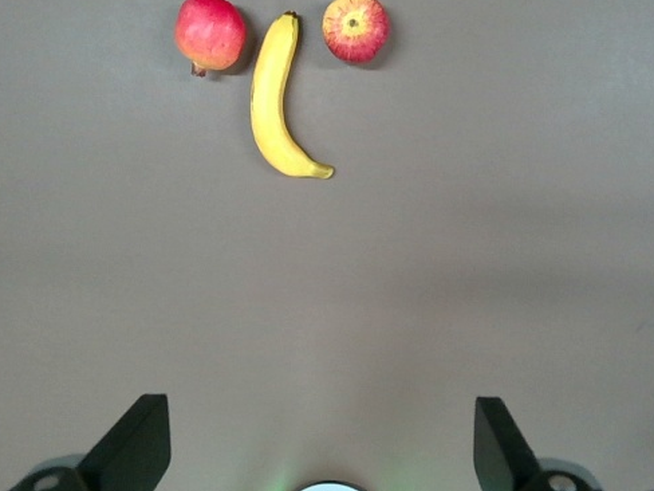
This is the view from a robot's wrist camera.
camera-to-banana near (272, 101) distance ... 59.0 cm
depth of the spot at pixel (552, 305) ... 65.2 cm
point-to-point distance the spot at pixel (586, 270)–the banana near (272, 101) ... 43.7 cm
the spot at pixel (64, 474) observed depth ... 11.2 cm
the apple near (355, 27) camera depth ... 53.6 cm
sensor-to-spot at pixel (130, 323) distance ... 71.3 cm
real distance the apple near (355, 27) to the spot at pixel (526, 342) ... 44.3 cm
